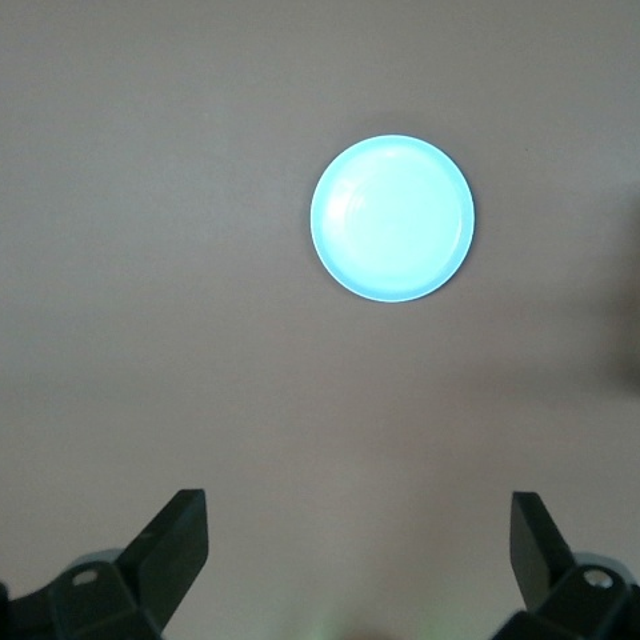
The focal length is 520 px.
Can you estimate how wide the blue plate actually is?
18.4 centimeters
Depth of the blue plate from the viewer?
59.3 centimeters.
